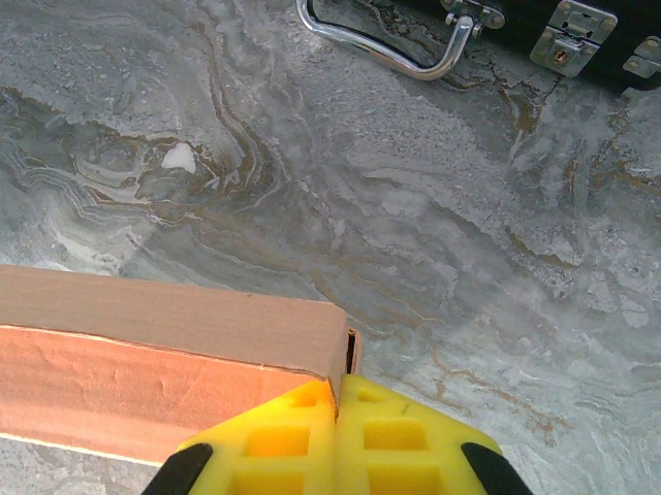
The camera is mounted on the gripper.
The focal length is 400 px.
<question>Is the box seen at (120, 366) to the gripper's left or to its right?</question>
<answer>Left, as far as I can tell.</answer>
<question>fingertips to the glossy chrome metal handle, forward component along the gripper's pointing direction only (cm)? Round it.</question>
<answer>Approximately 20cm.</answer>
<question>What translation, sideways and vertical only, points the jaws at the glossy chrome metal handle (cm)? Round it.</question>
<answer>Move 1cm right and 8cm up to align with the glossy chrome metal handle.</answer>
